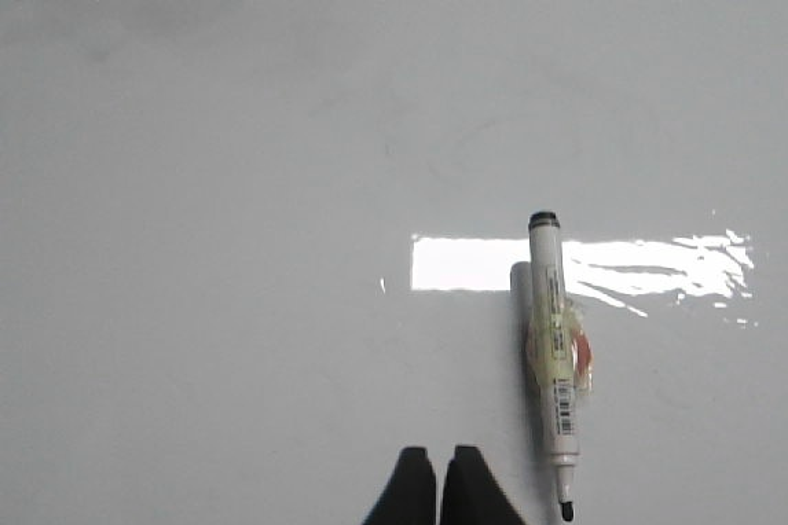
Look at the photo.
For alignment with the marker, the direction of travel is right.
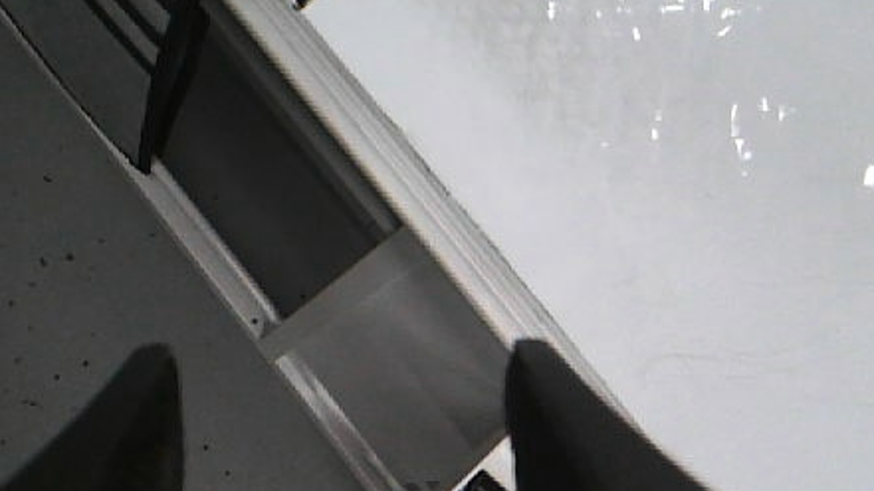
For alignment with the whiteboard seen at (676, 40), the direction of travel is right.
